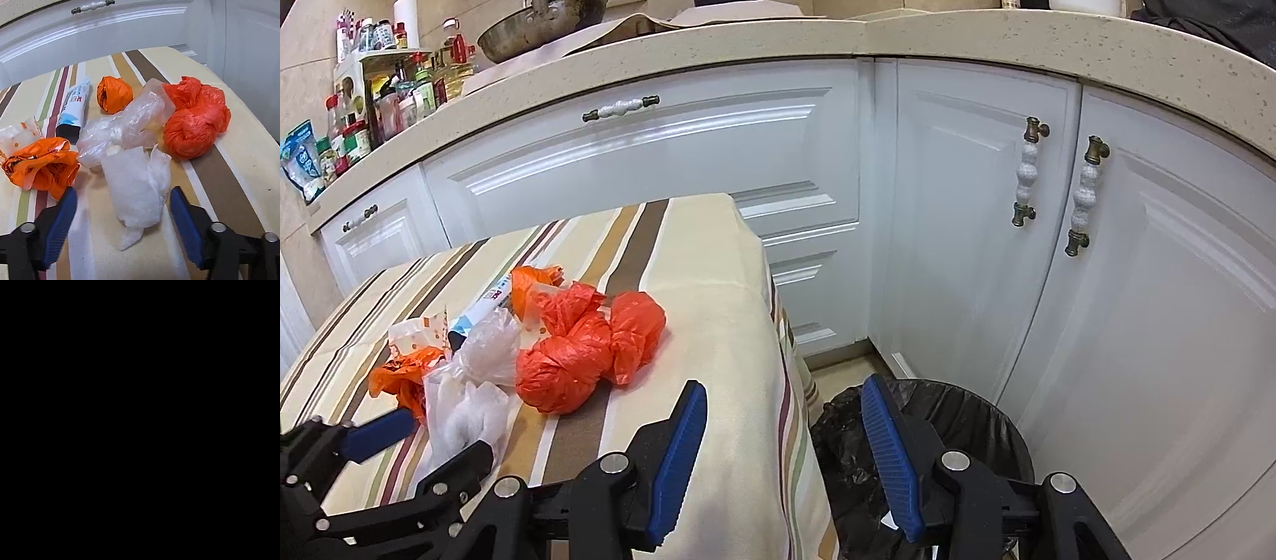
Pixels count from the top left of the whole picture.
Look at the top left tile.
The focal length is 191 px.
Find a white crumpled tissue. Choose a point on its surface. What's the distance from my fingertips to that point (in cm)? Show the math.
Where the fingertips would meet: pixel (124, 193), depth ≈ 13.1 cm
White crumpled tissue: pixel (138, 188), depth ≈ 11.1 cm
Ahead = object depth − fingertip depth = 11.1 − 13.1 = -2.0 cm
Right of the fingertips ≈ 0.8 cm
Down from the fingertips ≈ -0.8 cm
Total distance = √(ahead² + right² + down²) = √((-2.0)² + 0.8² + (-0.8)²) = 2.3 cm
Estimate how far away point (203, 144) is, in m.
0.135
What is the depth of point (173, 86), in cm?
15.3
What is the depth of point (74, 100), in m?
0.212
